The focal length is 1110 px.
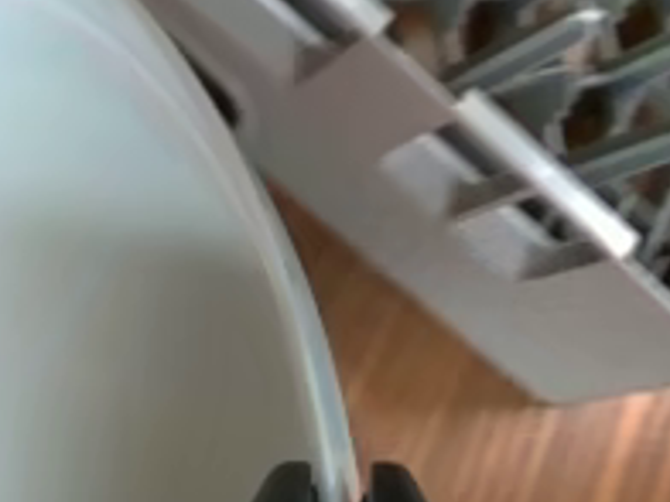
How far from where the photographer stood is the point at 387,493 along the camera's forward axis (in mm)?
88

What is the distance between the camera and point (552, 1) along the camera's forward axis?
390mm

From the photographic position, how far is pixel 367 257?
1.279 feet

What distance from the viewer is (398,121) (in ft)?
1.024

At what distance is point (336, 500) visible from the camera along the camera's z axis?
9.0 cm

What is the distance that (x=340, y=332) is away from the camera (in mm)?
382

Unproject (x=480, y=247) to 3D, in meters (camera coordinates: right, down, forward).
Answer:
(0.045, -0.002, 0.343)

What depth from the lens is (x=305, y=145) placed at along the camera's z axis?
34.9cm

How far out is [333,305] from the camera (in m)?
0.382

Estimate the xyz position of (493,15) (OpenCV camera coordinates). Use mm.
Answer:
(57, -85, 390)

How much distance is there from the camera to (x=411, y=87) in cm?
29.6
